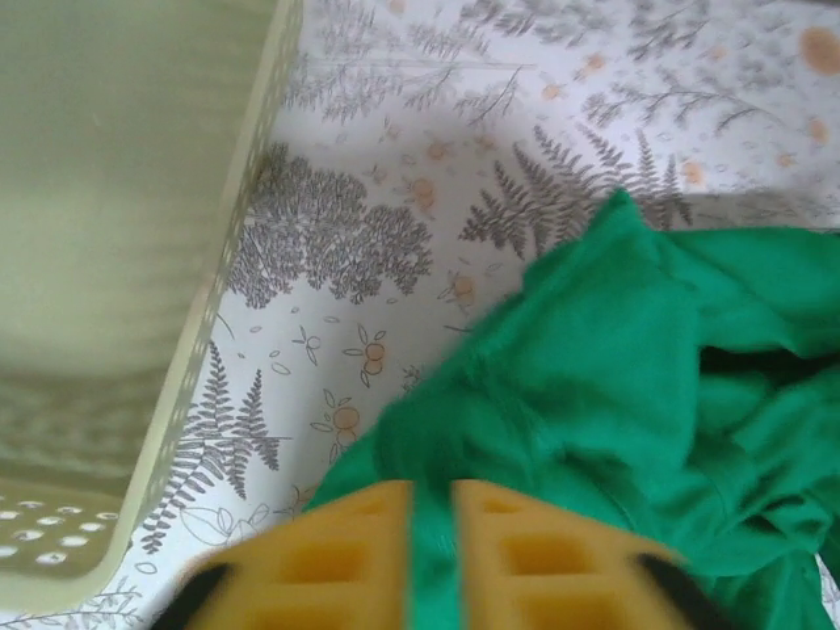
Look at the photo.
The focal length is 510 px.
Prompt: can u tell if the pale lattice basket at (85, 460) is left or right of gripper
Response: left

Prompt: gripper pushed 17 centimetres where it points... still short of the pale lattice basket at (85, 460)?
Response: Nope.

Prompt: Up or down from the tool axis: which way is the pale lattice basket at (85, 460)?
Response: Down.

